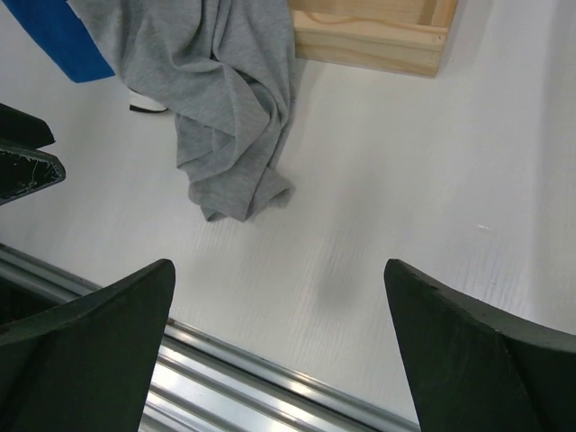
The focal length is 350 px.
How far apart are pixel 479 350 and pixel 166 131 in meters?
0.393

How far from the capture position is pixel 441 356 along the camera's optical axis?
0.323ft

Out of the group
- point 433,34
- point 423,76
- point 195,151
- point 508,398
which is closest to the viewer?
point 508,398

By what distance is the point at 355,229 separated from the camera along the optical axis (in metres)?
0.330

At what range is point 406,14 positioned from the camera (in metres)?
0.343

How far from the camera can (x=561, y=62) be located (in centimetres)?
30.6

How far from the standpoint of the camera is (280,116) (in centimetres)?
34.9

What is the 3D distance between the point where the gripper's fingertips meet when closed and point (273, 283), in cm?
20.0

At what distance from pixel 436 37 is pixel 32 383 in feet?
1.085

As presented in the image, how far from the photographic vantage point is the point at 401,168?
32.8cm

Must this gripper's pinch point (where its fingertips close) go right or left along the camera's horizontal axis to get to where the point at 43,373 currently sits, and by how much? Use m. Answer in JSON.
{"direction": "left", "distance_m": 0.044}

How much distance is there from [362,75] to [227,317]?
27.7 cm

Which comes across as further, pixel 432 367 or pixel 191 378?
pixel 191 378

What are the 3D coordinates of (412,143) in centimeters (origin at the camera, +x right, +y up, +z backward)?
(11.6, 7.1, -32.8)

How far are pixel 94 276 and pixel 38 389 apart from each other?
376 mm

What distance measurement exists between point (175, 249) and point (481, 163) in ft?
1.018

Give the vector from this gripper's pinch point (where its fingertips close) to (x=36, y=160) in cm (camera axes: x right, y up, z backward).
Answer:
(-11.5, 4.8, -1.6)

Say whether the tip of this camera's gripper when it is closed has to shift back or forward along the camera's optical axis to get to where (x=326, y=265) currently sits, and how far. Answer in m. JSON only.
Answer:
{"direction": "forward", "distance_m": 0.184}

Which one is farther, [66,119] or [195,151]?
[66,119]

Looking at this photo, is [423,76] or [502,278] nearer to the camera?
[502,278]

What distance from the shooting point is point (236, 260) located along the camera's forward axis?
0.357 m

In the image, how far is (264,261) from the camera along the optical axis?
1.146 ft

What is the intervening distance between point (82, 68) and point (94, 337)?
0.458m

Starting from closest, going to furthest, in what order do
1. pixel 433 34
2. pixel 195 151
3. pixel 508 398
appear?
pixel 508 398 → pixel 433 34 → pixel 195 151

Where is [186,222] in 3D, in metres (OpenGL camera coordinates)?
(-0.109, -0.004, -0.378)

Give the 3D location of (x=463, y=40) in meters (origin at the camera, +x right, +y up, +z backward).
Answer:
(0.166, 0.170, -0.331)

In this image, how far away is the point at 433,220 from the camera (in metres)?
0.314
